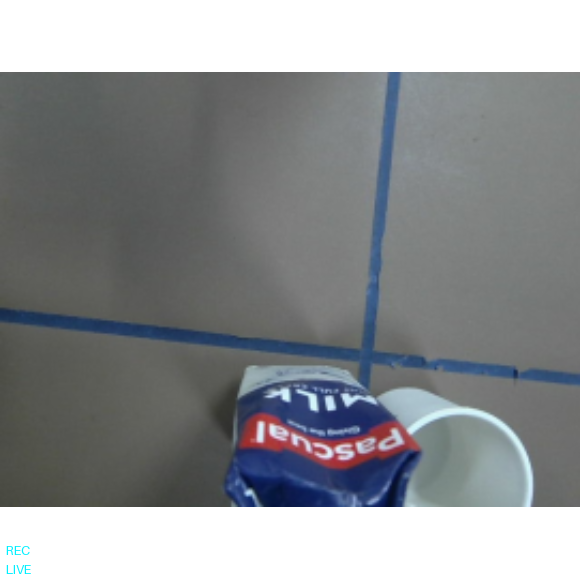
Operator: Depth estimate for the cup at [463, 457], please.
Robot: 30.0 cm
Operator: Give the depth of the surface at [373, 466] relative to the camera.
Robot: 15.3 cm
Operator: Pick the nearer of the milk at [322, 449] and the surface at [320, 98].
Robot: the milk at [322, 449]
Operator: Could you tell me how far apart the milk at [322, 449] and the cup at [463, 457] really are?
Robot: 18.6 cm
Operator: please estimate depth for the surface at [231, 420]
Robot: 31.7 cm
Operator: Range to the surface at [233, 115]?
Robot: 32.4 cm
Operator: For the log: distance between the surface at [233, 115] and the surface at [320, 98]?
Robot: 7.0 cm
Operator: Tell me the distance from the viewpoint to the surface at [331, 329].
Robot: 32.7 cm
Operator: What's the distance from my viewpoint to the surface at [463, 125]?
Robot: 34.4 cm
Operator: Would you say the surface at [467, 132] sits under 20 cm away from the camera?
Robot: no
